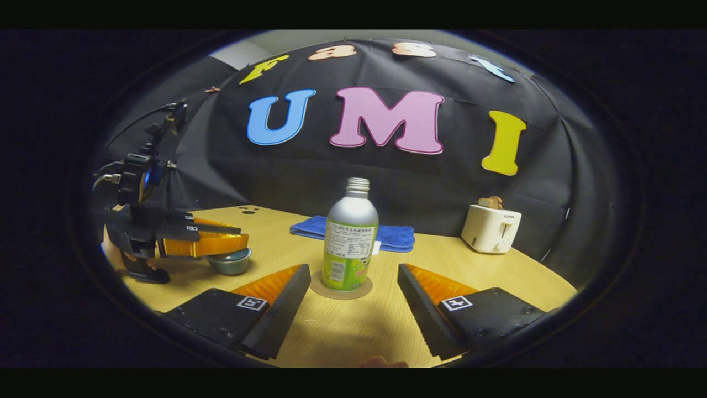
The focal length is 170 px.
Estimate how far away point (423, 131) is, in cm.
43.1
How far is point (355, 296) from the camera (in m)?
0.208
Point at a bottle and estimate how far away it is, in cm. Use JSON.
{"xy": [352, 217], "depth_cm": 18.5}
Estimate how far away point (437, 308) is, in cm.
6.9
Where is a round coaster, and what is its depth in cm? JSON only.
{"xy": [322, 291], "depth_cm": 21.1}
